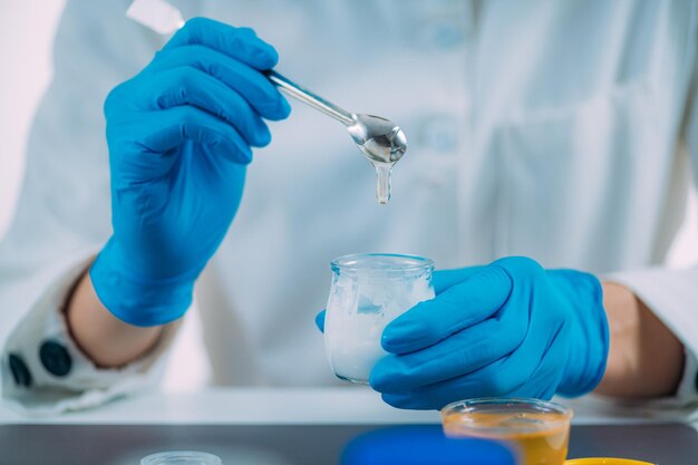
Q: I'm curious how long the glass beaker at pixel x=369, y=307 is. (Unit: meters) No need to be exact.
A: Probably 0.07 m.
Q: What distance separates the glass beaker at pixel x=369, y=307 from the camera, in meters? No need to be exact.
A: Its depth is about 0.71 m.
